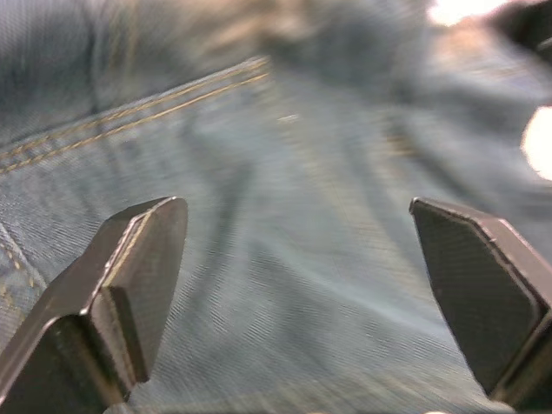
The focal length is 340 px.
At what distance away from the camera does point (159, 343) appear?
3.04 inches

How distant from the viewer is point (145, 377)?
0.233 ft

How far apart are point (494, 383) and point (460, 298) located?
1.8 cm

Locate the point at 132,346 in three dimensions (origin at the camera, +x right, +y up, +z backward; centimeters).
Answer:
(-2.8, -2.7, -6.7)

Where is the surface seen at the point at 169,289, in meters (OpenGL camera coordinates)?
(-0.026, -0.020, -0.083)

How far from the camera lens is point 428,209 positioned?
0.094 m

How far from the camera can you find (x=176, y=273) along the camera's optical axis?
90 mm

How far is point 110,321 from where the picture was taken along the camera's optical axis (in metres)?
0.061

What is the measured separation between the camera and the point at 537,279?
6.2 centimetres

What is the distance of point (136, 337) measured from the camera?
0.217 ft

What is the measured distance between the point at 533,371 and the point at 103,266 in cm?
8.0

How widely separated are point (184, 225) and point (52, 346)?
1.95 inches

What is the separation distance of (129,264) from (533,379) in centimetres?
7.7

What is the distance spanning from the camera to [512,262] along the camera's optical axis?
65mm

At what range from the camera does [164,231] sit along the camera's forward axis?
81mm

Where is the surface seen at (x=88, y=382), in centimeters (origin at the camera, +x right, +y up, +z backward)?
(-3.3, -3.1, -6.0)

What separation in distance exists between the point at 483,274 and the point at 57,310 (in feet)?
0.266
